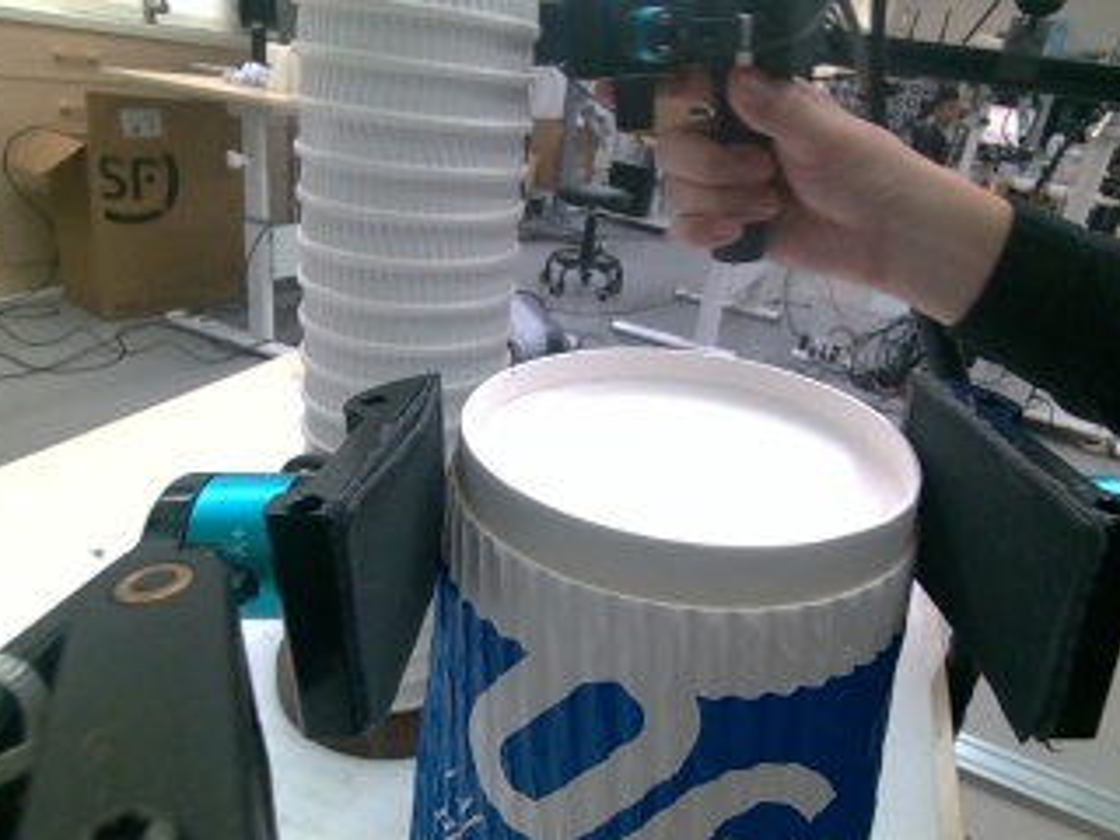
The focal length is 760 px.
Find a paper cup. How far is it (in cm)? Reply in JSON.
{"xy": [673, 596], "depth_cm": 7.3}
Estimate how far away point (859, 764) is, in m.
0.085
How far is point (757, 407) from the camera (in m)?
0.109
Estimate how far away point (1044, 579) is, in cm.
7.3
